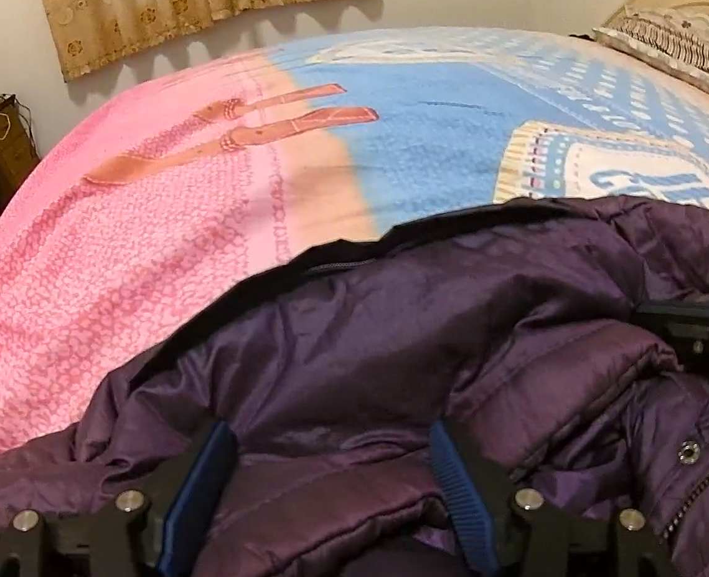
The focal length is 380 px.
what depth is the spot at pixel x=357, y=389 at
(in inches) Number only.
4.5
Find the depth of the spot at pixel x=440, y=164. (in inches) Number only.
9.3
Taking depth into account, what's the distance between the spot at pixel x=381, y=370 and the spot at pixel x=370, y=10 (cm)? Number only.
186.0
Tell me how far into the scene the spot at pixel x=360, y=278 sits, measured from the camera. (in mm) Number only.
136
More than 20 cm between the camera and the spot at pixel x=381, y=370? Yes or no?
No
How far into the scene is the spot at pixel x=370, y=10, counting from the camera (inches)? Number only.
56.1
